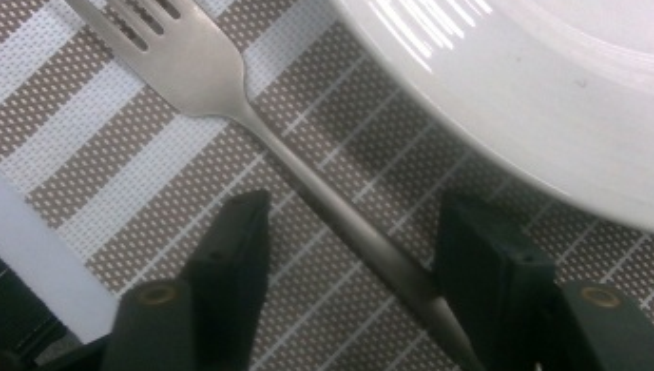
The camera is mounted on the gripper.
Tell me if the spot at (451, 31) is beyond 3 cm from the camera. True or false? True
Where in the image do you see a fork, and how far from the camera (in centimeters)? (200, 69), 10.7 cm
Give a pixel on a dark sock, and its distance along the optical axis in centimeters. Not in frame
